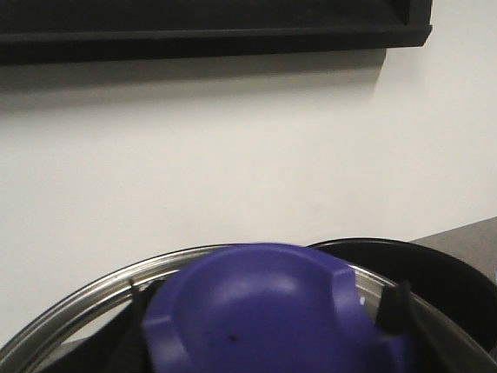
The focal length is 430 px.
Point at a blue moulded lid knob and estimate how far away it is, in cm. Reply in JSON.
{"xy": [259, 330], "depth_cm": 9.7}
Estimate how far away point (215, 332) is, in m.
0.095
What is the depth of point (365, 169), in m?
0.591
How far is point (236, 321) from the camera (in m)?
0.098
